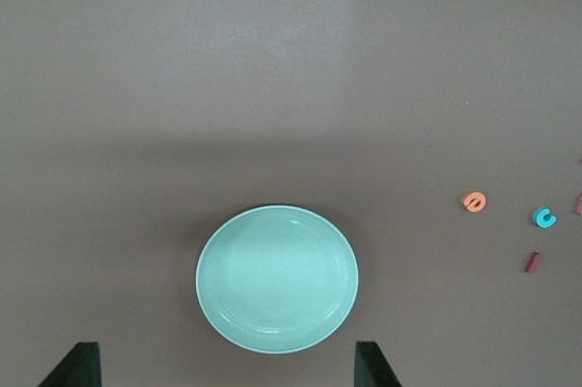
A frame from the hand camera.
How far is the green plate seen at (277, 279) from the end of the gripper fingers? 385 mm
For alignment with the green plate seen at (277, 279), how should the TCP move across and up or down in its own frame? right 37 mm / down 86 mm
